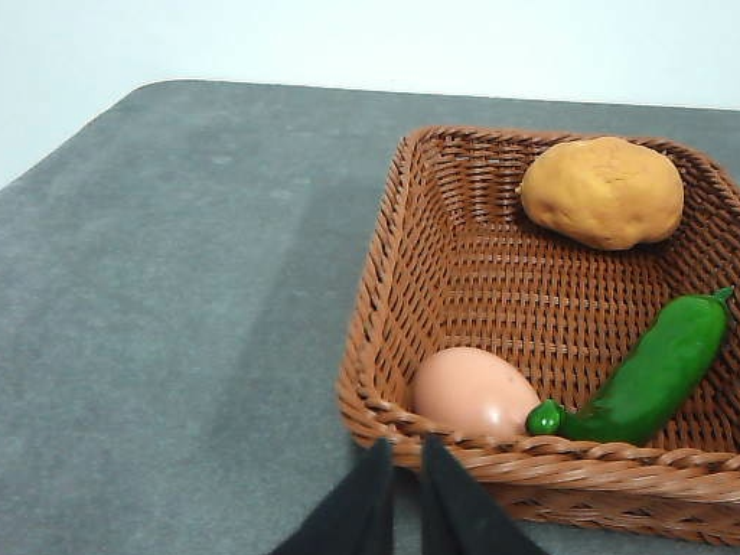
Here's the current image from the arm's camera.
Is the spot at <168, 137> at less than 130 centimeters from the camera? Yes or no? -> Yes
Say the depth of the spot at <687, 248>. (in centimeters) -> I'd say 37.0 centimeters.
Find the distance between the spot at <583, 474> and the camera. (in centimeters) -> About 18.9 centimeters from the camera.
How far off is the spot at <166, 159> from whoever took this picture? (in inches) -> Somewhere near 21.3 inches.
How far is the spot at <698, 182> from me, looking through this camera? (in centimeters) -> I'd estimate 38.6 centimeters.
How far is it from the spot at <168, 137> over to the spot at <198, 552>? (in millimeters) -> ~427 millimeters
